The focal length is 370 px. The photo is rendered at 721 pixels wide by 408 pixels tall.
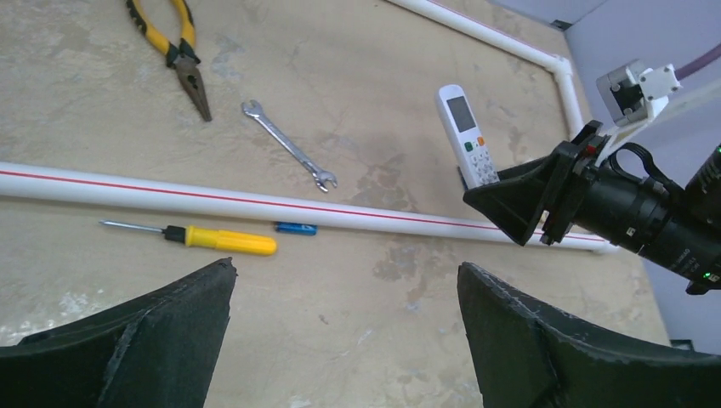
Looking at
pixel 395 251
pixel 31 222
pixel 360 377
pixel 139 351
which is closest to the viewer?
pixel 139 351

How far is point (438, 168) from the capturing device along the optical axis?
1.680ft

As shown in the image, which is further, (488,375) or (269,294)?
(269,294)

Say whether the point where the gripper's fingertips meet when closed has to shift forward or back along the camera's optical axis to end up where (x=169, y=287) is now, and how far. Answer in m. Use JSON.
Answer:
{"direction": "back", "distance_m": 0.041}

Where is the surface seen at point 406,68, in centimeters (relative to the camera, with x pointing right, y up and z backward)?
(6.1, 20.7, -54.5)

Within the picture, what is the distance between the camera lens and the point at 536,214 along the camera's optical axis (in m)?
0.323

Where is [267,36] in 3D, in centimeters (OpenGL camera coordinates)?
(-12.0, 20.9, -44.3)

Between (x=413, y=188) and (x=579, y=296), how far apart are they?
336mm

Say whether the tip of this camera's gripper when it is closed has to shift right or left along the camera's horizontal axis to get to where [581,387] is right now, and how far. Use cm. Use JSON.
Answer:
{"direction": "right", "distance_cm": 4.7}

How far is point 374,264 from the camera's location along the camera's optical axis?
0.417 metres

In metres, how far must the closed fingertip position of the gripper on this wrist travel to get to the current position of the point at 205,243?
0.224

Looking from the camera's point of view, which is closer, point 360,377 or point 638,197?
point 638,197

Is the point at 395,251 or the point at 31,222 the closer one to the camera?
the point at 31,222

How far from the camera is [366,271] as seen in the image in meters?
0.409

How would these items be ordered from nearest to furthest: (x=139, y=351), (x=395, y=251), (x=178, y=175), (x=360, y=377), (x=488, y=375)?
1. (x=139, y=351)
2. (x=488, y=375)
3. (x=178, y=175)
4. (x=360, y=377)
5. (x=395, y=251)

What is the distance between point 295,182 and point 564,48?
76.0cm

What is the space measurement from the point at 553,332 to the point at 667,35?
93.2 centimetres

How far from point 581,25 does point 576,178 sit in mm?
795

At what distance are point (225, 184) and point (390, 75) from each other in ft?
0.954

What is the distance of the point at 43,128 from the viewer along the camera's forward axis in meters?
0.305

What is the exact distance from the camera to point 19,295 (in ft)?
0.874

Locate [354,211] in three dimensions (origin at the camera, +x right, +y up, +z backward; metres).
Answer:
(-0.012, -0.004, -0.392)

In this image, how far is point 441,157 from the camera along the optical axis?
522 millimetres

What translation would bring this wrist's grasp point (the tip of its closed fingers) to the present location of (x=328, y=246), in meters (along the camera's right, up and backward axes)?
(-0.033, -0.018, -0.248)

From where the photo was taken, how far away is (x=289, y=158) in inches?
15.99

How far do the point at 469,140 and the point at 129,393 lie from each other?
1.158 feet

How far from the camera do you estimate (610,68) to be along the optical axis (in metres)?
0.813
